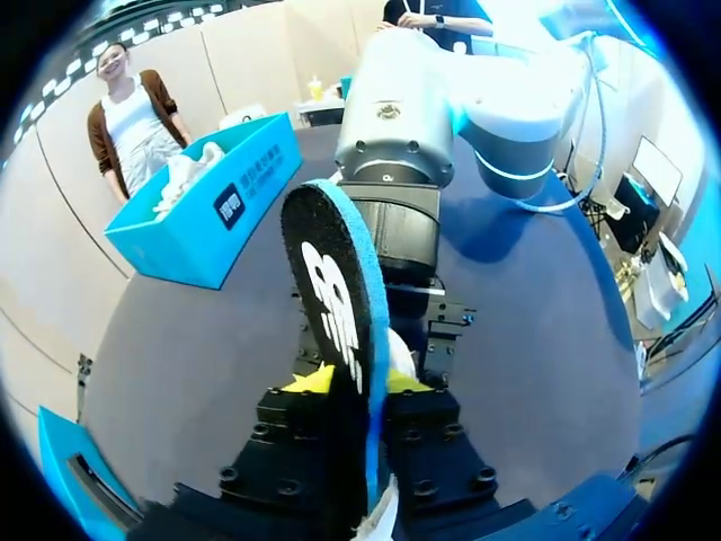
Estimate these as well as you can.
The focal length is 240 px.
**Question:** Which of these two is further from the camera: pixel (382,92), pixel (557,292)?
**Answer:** pixel (557,292)

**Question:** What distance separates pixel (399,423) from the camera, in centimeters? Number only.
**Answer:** 7.1

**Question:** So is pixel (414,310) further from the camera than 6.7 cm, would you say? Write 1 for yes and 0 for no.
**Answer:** 1

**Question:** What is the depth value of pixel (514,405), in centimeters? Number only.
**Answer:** 17.4

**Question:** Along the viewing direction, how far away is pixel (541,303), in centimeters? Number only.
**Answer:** 23.4

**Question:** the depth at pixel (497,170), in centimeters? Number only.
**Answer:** 20.0

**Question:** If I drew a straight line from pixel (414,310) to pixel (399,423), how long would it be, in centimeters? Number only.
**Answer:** 9.2

